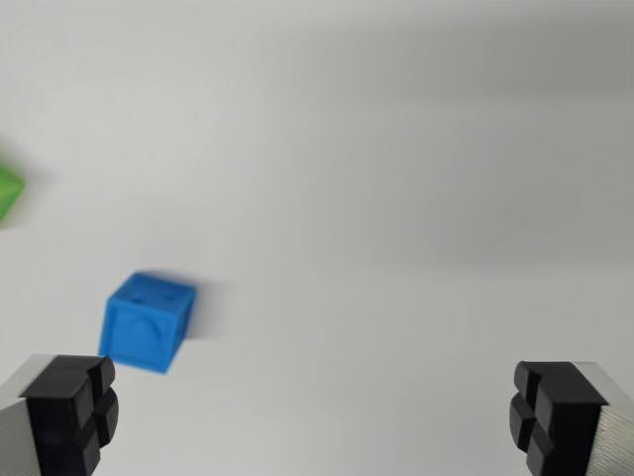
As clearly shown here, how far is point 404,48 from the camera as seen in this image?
0.370 metres

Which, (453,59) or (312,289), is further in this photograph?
(312,289)

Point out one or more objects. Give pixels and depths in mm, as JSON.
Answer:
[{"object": "blue cube", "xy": [147, 322], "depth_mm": 385}]

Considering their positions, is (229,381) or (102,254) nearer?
(102,254)

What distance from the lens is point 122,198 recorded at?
1.332ft

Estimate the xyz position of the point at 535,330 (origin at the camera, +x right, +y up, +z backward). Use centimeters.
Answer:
(18.5, -8.0, -44.4)

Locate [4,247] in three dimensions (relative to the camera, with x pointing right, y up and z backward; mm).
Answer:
(-266, -6, -419)

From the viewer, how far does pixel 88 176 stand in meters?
0.400

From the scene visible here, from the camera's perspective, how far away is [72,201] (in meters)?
0.407

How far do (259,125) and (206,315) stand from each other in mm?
171

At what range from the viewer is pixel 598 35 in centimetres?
36.8

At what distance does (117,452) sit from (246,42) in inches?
15.49

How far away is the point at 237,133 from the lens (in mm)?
390

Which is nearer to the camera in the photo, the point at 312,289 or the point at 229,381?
the point at 312,289

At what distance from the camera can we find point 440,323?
44.2 centimetres

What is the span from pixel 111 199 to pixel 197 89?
0.114m

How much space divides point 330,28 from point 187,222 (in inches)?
7.38

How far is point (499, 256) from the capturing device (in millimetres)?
422
